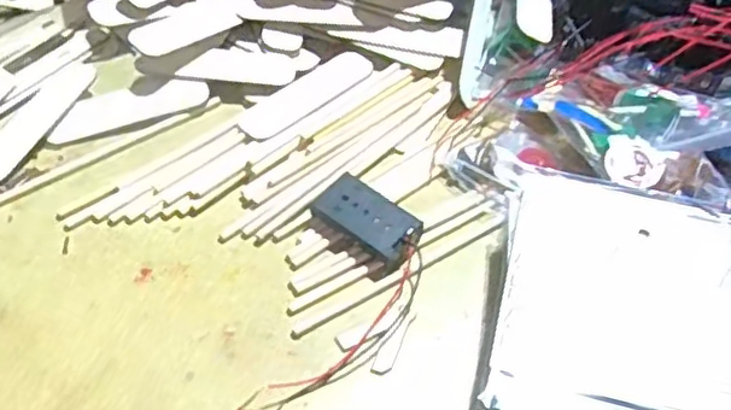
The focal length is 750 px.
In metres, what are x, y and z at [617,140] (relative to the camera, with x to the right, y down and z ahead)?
(0.148, -0.038, 0.442)

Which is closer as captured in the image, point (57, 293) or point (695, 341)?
point (695, 341)

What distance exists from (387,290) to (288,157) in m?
0.110

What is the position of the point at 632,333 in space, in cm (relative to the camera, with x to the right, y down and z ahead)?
(12.5, 6.0, 35.1)

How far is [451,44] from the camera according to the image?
20.51 inches

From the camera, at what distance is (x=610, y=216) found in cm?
40.0

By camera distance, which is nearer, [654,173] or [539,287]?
[539,287]

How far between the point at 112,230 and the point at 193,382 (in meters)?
0.110

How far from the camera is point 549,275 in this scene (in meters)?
0.369

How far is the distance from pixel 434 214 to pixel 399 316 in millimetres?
75

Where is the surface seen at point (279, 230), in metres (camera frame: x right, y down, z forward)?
(-0.049, 0.015, 0.427)

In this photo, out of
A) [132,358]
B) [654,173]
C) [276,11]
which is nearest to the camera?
[132,358]

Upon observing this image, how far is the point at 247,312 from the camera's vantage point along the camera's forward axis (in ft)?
1.287

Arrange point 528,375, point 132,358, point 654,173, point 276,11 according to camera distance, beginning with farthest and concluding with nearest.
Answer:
point 276,11 → point 654,173 → point 132,358 → point 528,375

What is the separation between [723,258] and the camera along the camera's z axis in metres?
0.379

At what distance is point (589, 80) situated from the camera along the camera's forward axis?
48.1cm

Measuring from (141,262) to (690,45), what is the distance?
0.346 metres

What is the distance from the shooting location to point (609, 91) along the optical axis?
0.475 meters

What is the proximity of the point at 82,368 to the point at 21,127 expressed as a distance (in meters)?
0.179

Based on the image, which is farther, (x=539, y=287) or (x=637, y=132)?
(x=637, y=132)

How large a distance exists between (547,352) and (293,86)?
24.7cm

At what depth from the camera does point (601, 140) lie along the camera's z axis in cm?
44.8

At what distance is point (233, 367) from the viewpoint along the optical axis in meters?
0.372
